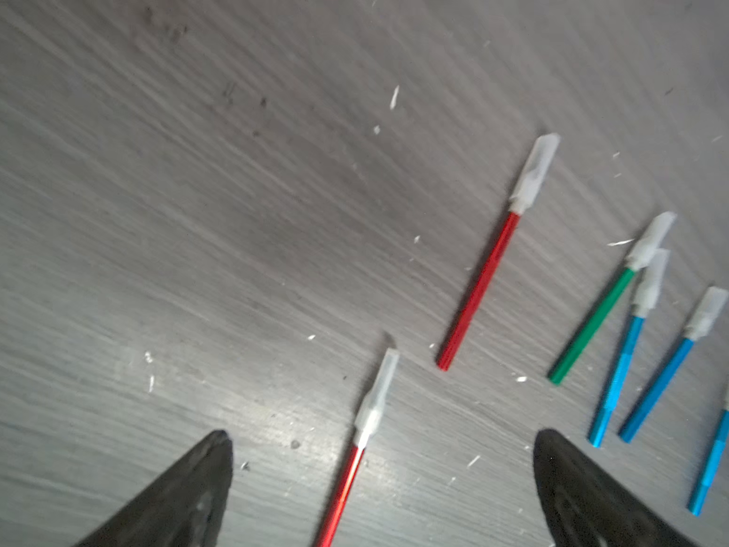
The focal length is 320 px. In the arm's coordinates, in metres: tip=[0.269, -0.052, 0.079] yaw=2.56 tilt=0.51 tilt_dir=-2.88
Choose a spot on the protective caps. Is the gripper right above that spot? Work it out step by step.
Protective caps: at (535, 169)
Going straight down, the gripper lands at: (329, 364)
Error right in the image ~ 0.121 m
Error up in the image ~ 0.096 m
Image right, in the arm's axes = (cos(yaw), sin(yaw)) = (cos(2.56), sin(2.56)) = (-0.836, 0.549)
Image up, in the arm's axes = (-sin(yaw), cos(yaw)) = (-0.549, -0.836)
Move = error right * image right + error up * image up = 0.121 * (-0.836, 0.549) + 0.096 * (-0.549, -0.836) = (-0.154, -0.014) m
New position = tip + move = (0.269, -0.052) + (-0.154, -0.014) = (0.115, -0.066) m
Distance to move = sqrt((-0.154)**2 + (-0.014)**2) = 0.155 m
Lined up (within 0.02 m)? 0.155 >= 0.02, so no
